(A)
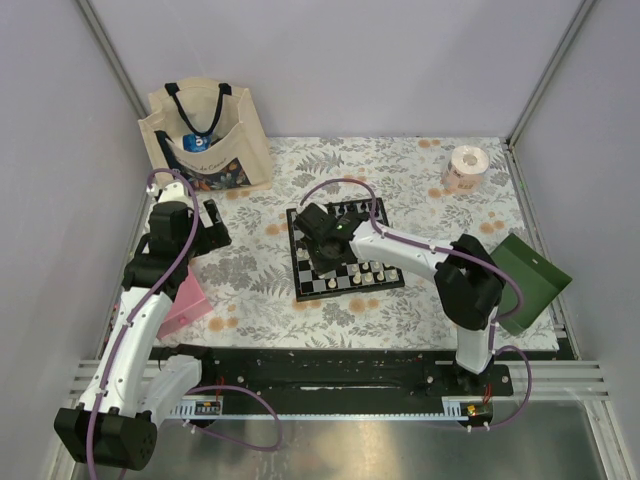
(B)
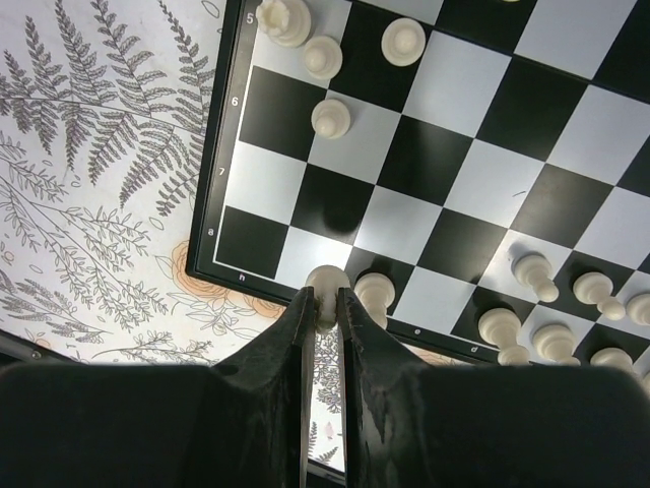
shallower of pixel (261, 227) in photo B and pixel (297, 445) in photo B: Pixel (297, 445) in photo B.
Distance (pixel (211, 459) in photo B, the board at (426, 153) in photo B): 5.9 inches.
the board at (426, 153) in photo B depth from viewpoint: 6.6 inches.
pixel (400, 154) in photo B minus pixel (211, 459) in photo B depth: 5.1 inches.
